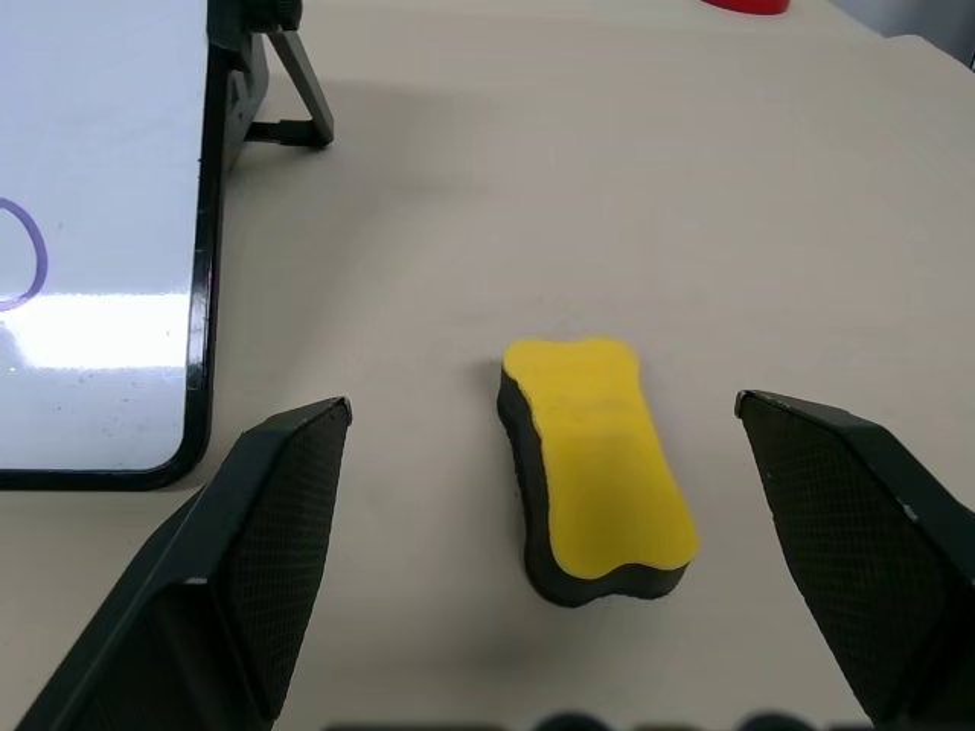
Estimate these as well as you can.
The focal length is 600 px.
Operator: More than 2 centimetres wide: is that true of the eraser?
Robot: yes
